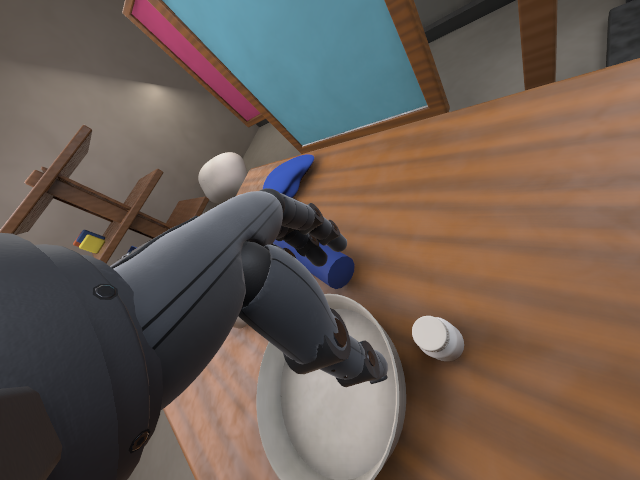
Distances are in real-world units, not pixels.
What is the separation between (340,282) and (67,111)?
10.865ft

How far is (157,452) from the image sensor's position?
5.913ft

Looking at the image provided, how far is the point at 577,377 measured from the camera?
222 mm

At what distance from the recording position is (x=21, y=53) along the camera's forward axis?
2.085m

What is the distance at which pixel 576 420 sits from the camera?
212 mm

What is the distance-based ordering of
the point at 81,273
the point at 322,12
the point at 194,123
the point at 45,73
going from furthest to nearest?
the point at 194,123
the point at 45,73
the point at 322,12
the point at 81,273

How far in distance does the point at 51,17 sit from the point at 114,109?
2.559ft

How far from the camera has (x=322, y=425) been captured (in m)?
0.341

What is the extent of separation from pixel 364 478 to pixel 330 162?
58.8 cm

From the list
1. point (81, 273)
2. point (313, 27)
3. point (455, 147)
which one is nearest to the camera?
point (81, 273)

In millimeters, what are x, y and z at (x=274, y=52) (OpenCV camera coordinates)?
(-261, -1077, 1404)

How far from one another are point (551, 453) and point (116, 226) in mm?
2350

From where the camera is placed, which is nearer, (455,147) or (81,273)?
(81,273)

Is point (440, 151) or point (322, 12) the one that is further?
point (322, 12)

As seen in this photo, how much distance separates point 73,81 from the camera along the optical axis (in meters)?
2.311

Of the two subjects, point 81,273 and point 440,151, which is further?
point 440,151

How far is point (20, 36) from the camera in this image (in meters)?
2.076

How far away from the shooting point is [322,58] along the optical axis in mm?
1335

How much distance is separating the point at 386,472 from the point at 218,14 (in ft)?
6.265

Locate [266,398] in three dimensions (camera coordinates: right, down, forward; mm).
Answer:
(-85, 253, 390)

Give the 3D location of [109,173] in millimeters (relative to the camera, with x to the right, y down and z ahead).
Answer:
(-2181, -689, 2532)

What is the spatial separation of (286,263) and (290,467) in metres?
0.372

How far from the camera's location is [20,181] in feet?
6.968
